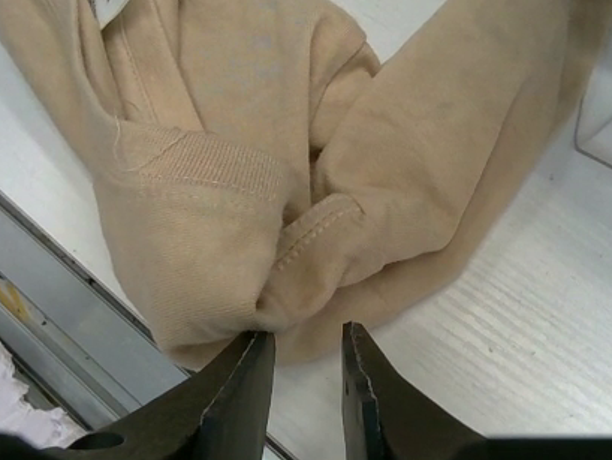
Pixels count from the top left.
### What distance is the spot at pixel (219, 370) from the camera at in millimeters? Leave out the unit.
109

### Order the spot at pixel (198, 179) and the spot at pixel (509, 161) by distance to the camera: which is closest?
spot at pixel (198, 179)

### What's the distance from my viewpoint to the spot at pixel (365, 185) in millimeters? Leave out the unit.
179

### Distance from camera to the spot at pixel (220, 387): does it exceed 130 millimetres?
no

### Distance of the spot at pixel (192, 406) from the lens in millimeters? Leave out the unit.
90

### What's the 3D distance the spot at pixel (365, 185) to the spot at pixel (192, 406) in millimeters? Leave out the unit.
105

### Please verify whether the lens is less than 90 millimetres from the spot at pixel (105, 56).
no

